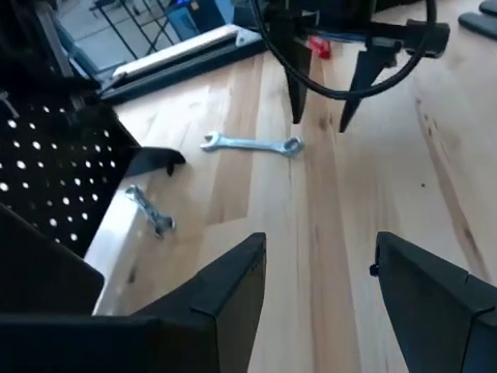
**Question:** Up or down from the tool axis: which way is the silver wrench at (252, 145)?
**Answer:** Go down.

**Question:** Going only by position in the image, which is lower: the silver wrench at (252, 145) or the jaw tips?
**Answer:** In the image, the jaw tips appear lower than the silver wrench at (252, 145).

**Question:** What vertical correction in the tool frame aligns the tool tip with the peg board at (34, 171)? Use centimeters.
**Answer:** Move the gripper 2.9cm down.

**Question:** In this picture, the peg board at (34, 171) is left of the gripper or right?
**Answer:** My answer: left.

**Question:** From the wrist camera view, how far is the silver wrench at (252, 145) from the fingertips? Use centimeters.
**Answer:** It's 27.6cm.

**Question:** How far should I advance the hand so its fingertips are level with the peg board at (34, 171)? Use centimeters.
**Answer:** About 18.0cm along the axis.

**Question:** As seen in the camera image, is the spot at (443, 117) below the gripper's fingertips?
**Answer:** No.

